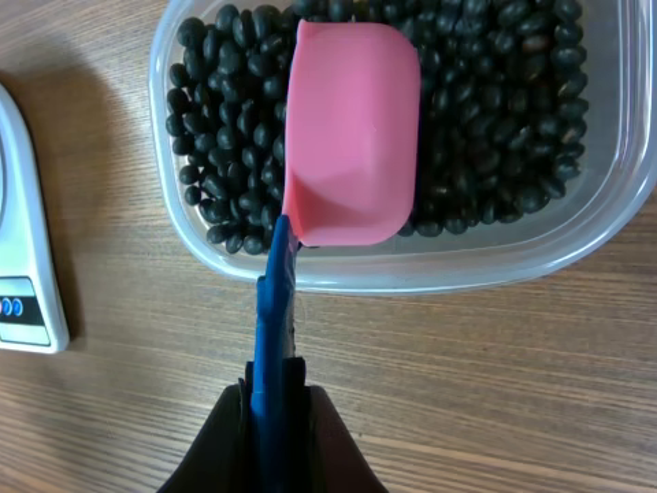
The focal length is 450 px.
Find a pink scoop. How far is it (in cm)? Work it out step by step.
Location: (353, 82)
Endpoints: (286, 132), (416, 138)
Apparent size = sqrt((416 - 286)^2 + (138 - 132)^2) = 130 px
Physical size ≈ 3.8 cm
Depth = focal length * physical size / apparent size = 450 * 3.8 / 130 = 13.2 cm
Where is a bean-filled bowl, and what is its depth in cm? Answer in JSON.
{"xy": [550, 97], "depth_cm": 14.7}
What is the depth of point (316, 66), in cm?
12.7
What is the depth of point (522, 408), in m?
0.198
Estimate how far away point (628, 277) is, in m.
0.172
